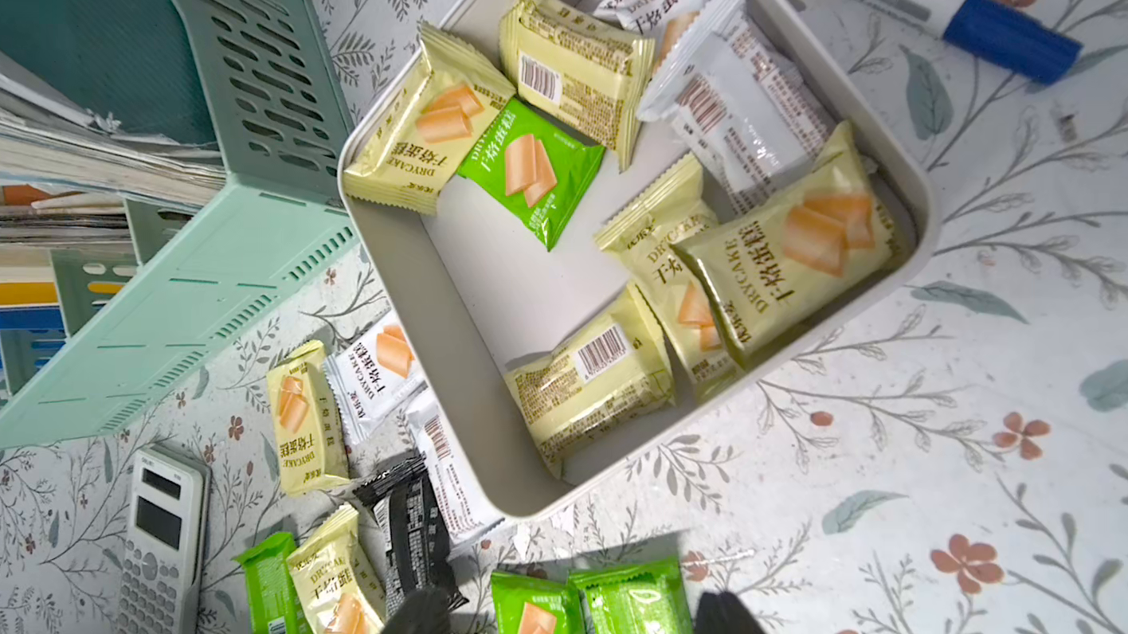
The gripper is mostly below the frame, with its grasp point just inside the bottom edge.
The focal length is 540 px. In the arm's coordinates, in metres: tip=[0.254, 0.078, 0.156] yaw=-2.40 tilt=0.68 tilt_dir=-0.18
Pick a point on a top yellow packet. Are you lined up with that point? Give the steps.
Top yellow packet: pixel (788, 254)
Going straight down, the gripper lands at: (734, 463)
Offset right in the image ≈ 0.026 m
Offset up in the image ≈ 0.075 m
Image right, in the arm's axes = (cos(yaw), sin(yaw)) = (cos(-2.40), sin(-2.40)) = (-0.737, -0.675)
Image up, in the arm's axes = (-sin(yaw), cos(yaw)) = (0.675, -0.737)
Move = offset right · image right + offset up · image up = 0.026 · (-0.737, -0.675) + 0.075 · (0.675, -0.737) = (0.031, -0.073) m
Goal = tip + move = (0.254, 0.078) + (0.031, -0.073) = (0.285, 0.005) m
Distance to move = √(0.031² + (-0.073)²) = 0.079 m
Lined up (within 0.02 m)? 0.079 ≥ 0.02, so no
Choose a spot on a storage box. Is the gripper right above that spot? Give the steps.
Storage box: pixel (522, 275)
Going straight down, the gripper lands at: (734, 463)
Offset right in the image ≈ -0.103 m
Offset up in the image ≈ 0.079 m
Image right, in the arm's axes = (cos(yaw), sin(yaw)) = (cos(-2.40), sin(-2.40)) = (-0.737, -0.675)
Image up, in the arm's axes = (-sin(yaw), cos(yaw)) = (0.675, -0.737)
Move = offset right · image right + offset up · image up = -0.103 · (-0.737, -0.675) + 0.079 · (0.675, -0.737) = (0.129, 0.011) m
Goal = tip + move = (0.254, 0.078) + (0.129, 0.011) = (0.383, 0.089) m
Distance to move = √(0.129² + 0.011²) = 0.129 m
Lined up (within 0.02 m)? 0.129 ≥ 0.02, so no
